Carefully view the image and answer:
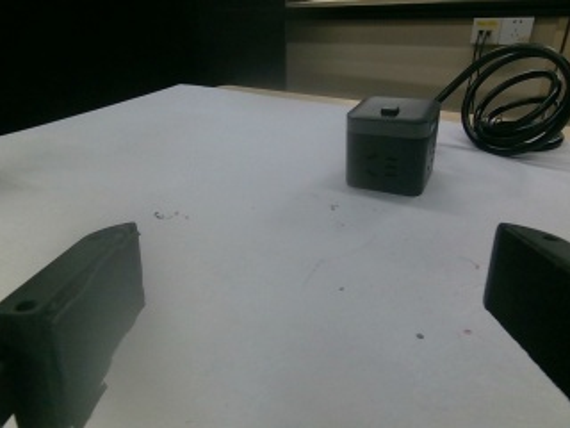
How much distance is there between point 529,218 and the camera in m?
0.249

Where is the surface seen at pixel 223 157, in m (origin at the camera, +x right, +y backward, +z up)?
(-0.060, -0.379, 0.055)

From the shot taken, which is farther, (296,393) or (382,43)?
(382,43)

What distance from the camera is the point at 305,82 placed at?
5.939 ft

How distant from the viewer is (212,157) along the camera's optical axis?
382 millimetres

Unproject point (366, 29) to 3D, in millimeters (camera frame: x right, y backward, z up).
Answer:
(320, -1532, 730)

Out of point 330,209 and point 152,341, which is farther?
point 330,209

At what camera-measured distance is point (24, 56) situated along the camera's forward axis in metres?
0.756

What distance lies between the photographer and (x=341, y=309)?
0.639 ft

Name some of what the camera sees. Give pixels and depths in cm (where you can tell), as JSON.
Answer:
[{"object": "coil", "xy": [522, 88]}, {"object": "cube", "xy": [390, 143], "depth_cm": 27.3}]

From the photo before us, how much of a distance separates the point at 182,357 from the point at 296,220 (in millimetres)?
125

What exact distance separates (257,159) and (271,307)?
19.6 centimetres

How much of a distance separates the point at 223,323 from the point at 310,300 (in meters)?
0.046

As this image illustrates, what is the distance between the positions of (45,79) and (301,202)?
30.34 inches

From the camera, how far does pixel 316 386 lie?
0.159 metres

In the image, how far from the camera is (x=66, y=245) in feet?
0.867

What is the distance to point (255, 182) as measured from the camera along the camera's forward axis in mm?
325

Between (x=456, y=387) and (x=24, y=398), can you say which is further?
(x=456, y=387)
